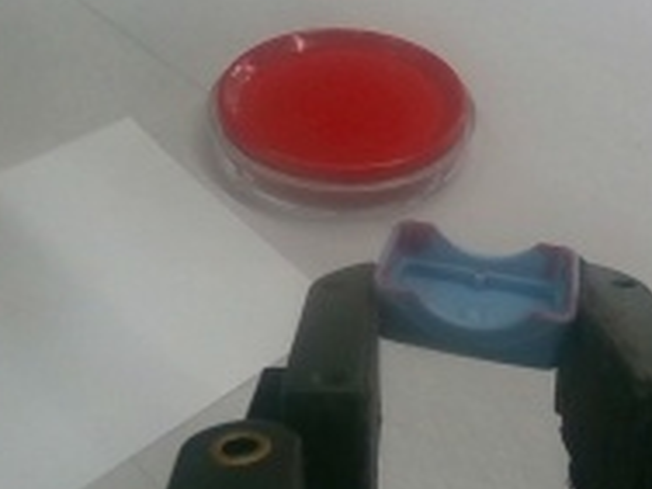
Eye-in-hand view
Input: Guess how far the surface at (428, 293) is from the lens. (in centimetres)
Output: Around 8.1 centimetres.
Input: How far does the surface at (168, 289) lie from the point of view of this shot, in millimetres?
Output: 195 millimetres.
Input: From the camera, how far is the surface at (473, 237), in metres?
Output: The camera is 0.208 metres from the surface at (473, 237).
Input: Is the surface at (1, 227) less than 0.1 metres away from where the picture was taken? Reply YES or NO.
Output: NO
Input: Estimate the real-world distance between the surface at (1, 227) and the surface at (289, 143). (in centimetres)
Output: It comes to 8.0 centimetres.
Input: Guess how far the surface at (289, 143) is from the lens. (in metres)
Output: I'd say 0.216 metres.
